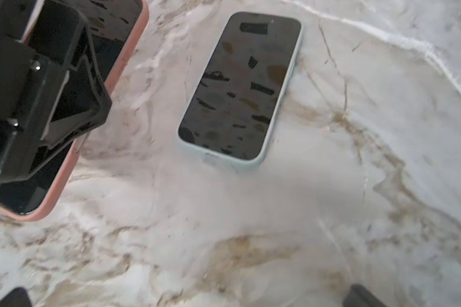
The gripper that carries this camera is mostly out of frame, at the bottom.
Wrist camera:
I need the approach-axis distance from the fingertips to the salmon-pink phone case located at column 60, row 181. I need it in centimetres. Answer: About 8.1 centimetres
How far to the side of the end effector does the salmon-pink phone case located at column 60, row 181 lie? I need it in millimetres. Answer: Left by 68 millimetres
